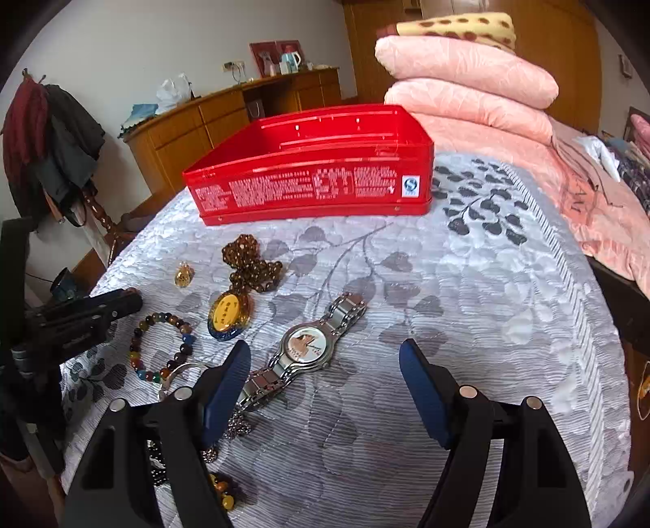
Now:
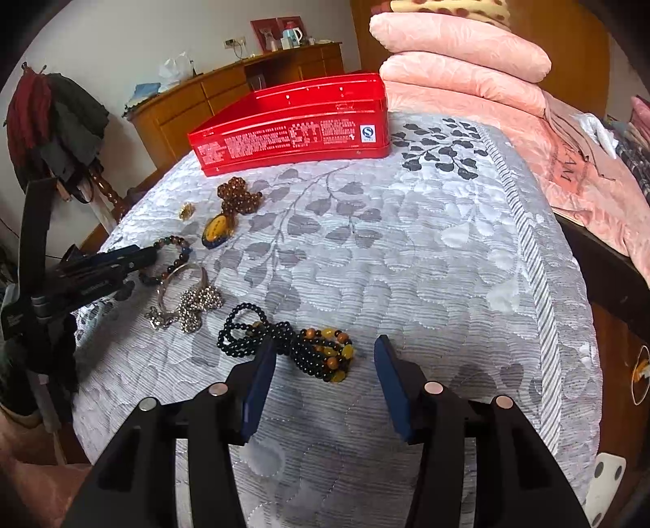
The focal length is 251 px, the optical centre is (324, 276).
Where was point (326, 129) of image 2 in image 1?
[360, 178]
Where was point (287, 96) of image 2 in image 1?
[296, 126]
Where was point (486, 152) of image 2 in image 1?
[525, 204]
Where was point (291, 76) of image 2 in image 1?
[289, 102]
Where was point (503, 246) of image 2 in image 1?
[562, 333]
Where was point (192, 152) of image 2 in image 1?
[188, 189]
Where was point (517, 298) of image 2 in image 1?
[575, 393]
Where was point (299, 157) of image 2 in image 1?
[322, 211]
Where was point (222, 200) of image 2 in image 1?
[229, 268]
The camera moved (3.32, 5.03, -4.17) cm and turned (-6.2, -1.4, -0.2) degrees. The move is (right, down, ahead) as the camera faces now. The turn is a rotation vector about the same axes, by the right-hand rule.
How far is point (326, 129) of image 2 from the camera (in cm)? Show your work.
Match in image 1: (360, 178)
Lens distortion: too large to triangulate
Estimated depth ≈ 22.6 cm
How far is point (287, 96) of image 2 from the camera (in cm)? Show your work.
Match in image 1: (296, 126)
Lens distortion: too large to triangulate
Estimated depth ≈ 37.4 cm
